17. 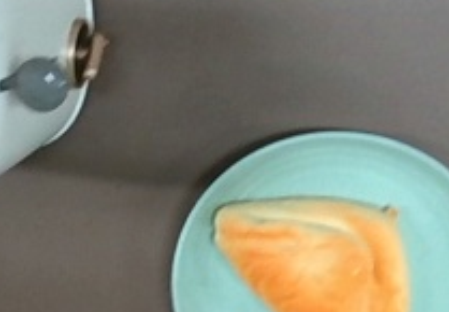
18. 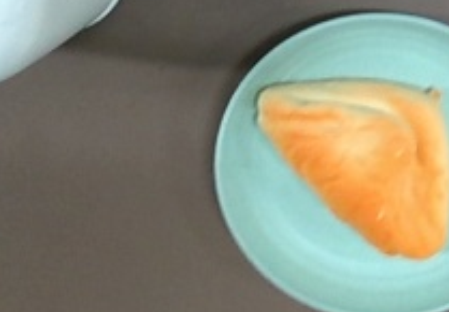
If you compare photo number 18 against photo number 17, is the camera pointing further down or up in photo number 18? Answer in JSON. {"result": "down"}
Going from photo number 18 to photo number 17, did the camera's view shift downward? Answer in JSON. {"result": "no"}
